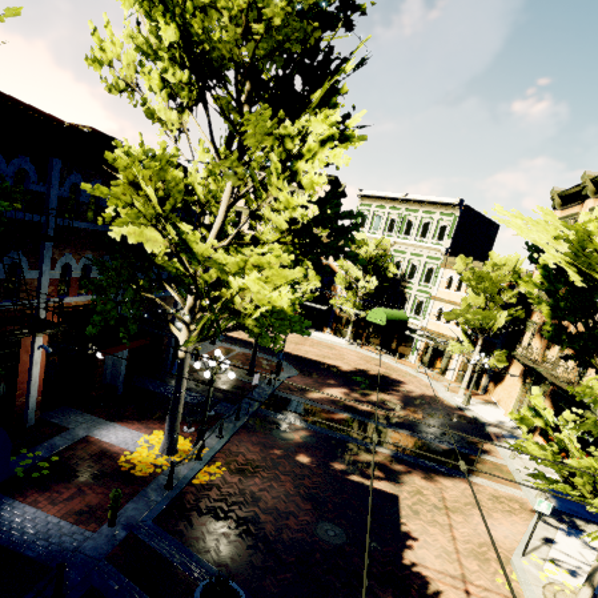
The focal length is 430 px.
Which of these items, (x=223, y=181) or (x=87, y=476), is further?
(x=223, y=181)

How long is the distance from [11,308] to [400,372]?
28973mm

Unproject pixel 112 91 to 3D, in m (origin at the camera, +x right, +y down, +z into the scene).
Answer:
(-5.88, -6.40, 13.74)

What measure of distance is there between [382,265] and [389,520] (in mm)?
27524

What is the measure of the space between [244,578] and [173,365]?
14507 mm

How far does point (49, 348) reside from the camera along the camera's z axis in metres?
12.8

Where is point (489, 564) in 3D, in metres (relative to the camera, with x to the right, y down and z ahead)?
(5.61, 7.88, 12.23)

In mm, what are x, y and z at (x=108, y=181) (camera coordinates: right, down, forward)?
(-6630, -3966, 14833)

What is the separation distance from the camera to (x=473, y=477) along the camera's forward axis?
18005 mm

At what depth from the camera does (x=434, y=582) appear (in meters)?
10.8

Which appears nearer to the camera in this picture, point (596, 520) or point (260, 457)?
point (260, 457)

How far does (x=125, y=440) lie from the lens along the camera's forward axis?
13663mm

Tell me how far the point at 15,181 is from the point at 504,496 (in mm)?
20154

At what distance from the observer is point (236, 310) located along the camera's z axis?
1142 centimetres

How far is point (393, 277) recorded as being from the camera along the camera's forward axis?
136 ft

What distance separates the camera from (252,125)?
367 inches

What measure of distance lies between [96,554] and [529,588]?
11.4 m

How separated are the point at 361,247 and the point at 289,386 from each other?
17370 millimetres

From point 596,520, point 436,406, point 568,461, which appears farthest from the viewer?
point 436,406

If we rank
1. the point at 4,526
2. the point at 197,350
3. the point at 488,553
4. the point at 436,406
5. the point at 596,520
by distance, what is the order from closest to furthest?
the point at 4,526 < the point at 488,553 < the point at 596,520 < the point at 197,350 < the point at 436,406

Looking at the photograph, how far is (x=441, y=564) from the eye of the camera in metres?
11.6

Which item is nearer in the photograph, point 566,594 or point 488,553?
point 566,594

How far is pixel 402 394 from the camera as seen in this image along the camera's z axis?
28283 millimetres
